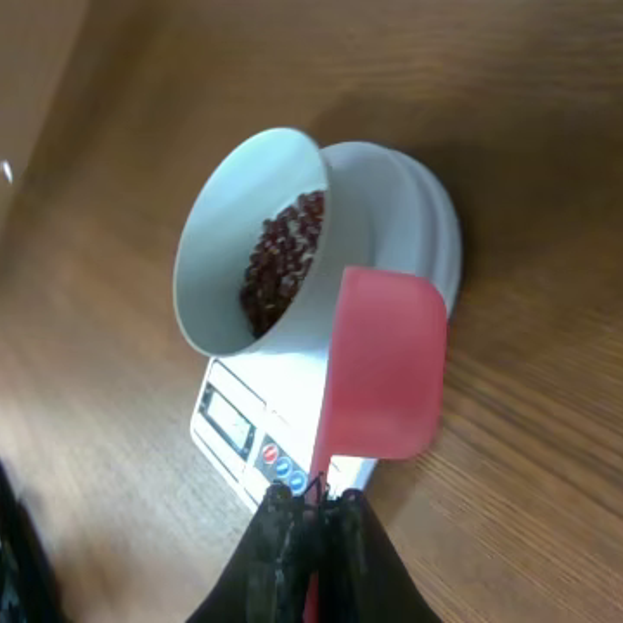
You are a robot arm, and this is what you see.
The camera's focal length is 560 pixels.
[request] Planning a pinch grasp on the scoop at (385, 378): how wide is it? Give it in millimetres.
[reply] around 23 millimetres
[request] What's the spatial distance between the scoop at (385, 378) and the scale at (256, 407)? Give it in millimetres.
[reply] around 243 millimetres
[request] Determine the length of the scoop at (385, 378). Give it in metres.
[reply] around 0.038 metres
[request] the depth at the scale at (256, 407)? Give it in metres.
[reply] around 0.342 metres
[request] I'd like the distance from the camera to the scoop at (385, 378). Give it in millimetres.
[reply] around 109 millimetres
